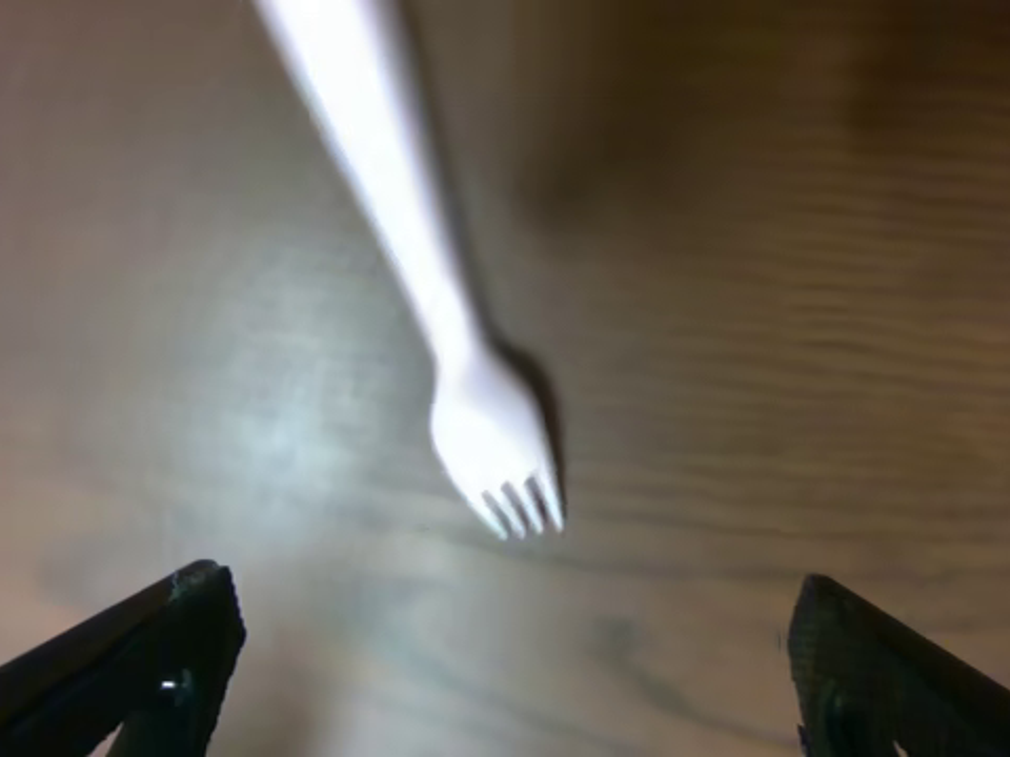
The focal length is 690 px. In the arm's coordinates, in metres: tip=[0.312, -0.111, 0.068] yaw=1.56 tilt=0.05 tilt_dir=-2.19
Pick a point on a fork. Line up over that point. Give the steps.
Fork: pixel (449, 358)
Where the gripper would land: (521, 390)
Offset right in the picture ~ -0.018 m
Offset up in the picture ~ 0.008 m
Picture right, in the arm's axes = (cos(yaw), sin(yaw)) = (cos(1.56), sin(1.56)) = (0.011, 1.000)
Picture up, in the arm's axes = (-sin(yaw), cos(yaw)) = (-1.000, 0.011)
Move = offset right * picture right + offset up * picture up = -0.018 * (0.011, 1.000) + 0.008 * (-1.000, 0.011) = (-0.008, -0.018) m
New position = tip + move = (0.312, -0.111) + (-0.008, -0.018) = (0.304, -0.129) m
Length of the move = sqrt((-0.008)**2 + (-0.018)**2) = 0.01970 m
Lined up before the move (within 0.02 m)? 0.01970 < 0.02, so yes
